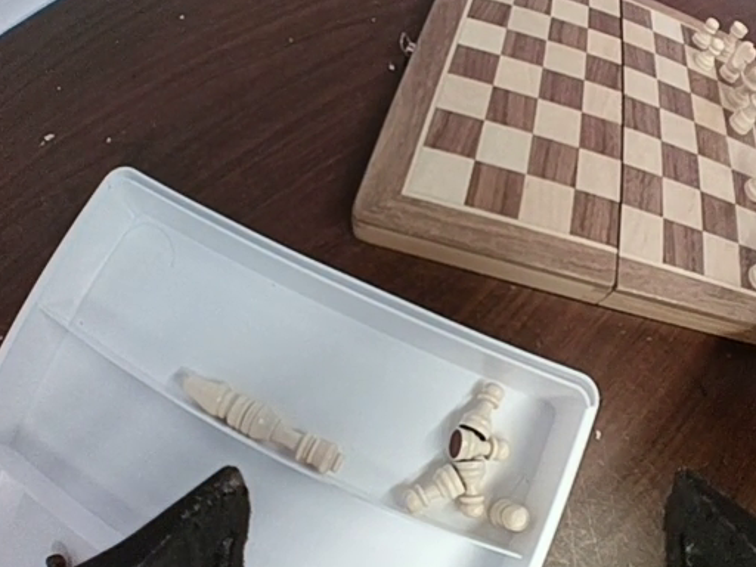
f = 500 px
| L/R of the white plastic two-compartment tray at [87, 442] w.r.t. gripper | left |
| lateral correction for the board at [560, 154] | right |
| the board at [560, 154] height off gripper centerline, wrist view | 18 mm up |
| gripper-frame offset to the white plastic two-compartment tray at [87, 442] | 188 mm left, 83 mm down, 69 mm forward |
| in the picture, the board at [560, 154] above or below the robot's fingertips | above |
